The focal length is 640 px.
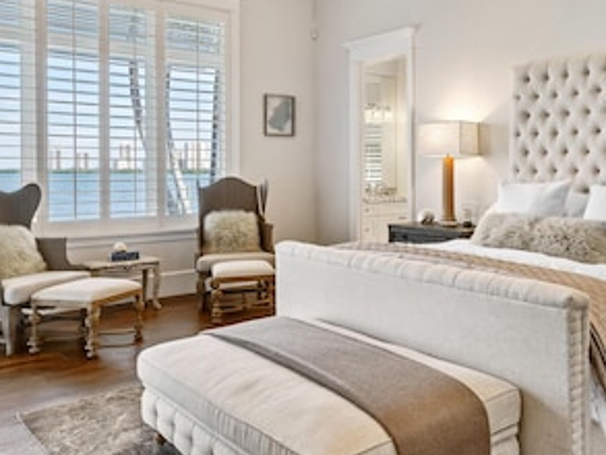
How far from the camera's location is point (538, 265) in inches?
121

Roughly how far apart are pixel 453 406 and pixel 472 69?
375 cm

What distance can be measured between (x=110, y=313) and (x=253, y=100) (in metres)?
2.44

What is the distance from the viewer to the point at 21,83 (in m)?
5.48

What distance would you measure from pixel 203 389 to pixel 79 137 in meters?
3.91

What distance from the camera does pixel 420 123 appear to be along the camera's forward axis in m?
5.64

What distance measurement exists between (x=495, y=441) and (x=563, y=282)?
2.30ft

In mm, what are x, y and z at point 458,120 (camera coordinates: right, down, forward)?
(1293, -884, 5126)

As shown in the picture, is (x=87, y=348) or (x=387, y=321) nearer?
(x=387, y=321)

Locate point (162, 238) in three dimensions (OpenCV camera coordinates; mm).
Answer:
(-1250, 89, 6206)

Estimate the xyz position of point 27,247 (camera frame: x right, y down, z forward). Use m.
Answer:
(-1.95, 0.12, 5.08)

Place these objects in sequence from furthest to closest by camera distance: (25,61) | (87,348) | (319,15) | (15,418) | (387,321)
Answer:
(319,15), (25,61), (87,348), (15,418), (387,321)

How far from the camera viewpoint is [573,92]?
425cm

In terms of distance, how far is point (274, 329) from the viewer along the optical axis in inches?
115

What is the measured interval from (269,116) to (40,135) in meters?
2.15

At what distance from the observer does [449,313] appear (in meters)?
2.50

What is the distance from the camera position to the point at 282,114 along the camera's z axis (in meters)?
6.82

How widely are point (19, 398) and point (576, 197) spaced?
345cm

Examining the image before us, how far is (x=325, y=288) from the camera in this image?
3.29 m

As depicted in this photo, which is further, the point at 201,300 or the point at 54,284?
the point at 201,300

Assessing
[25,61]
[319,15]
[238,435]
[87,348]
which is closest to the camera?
[238,435]

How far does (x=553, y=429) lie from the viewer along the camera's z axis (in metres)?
2.14

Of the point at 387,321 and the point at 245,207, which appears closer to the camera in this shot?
the point at 387,321
